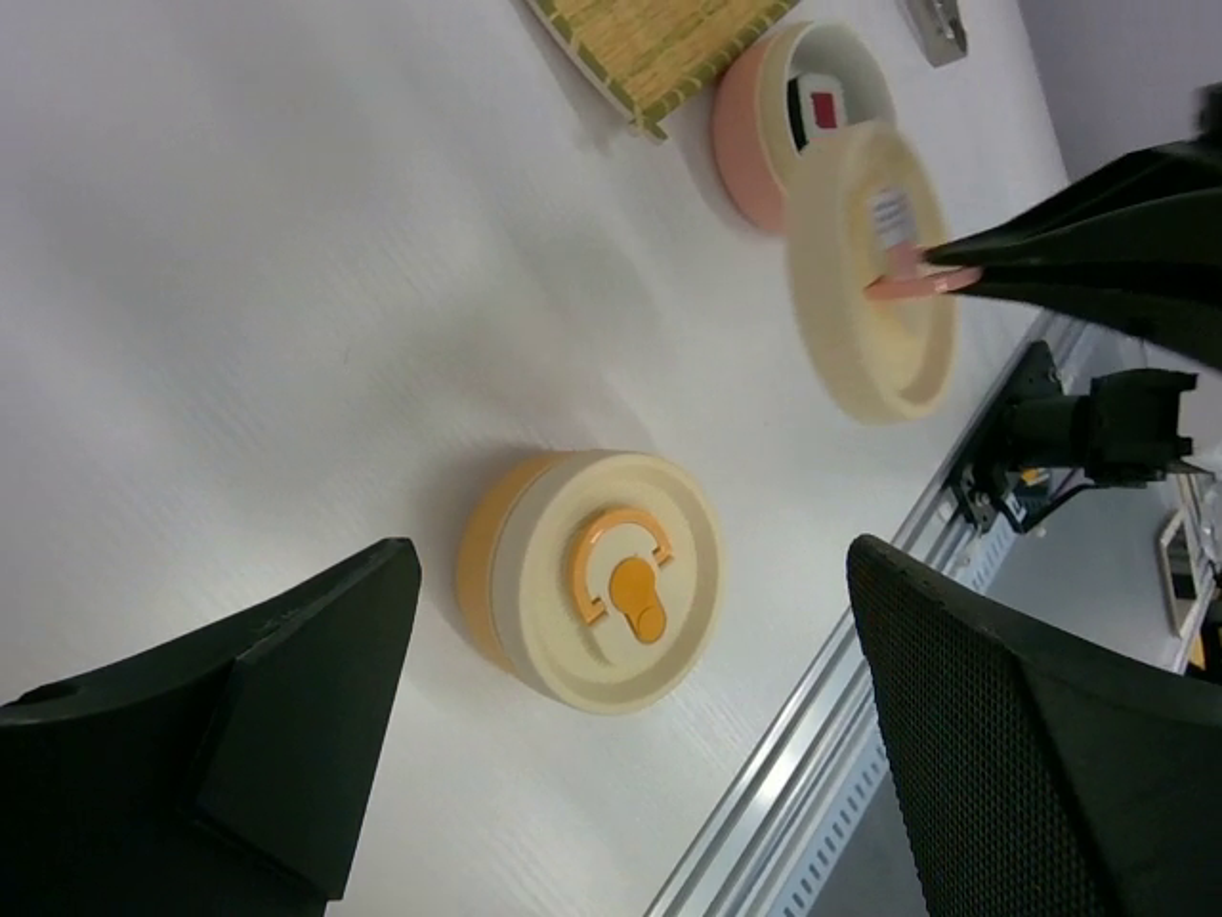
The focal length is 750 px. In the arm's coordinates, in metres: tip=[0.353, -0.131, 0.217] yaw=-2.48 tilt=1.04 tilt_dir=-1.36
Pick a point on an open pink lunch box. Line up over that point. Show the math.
Open pink lunch box: at (741, 134)
Spot straight below the gripper: (345, 514)
Gap right in the image ≈ 0.206 m
Gap up in the image ≈ 0.206 m
Image right, in the arm's axes = (cos(yaw), sin(yaw)) = (cos(-2.48), sin(-2.48)) = (-0.789, -0.614)
Image up, in the arm's axes = (-sin(yaw), cos(yaw)) = (0.614, -0.789)
Move = gap right · image right + gap up · image up = 0.206 · (-0.789, -0.614) + 0.206 · (0.614, -0.789) = (-0.036, -0.289) m
Target = tip + move = (0.353, -0.131) + (-0.036, -0.289) = (0.317, -0.420) m
Distance to move = √((-0.036)² + (-0.289)²) = 0.291 m
Lined up already (within 0.02 m)? 0.291 ≥ 0.02, so no
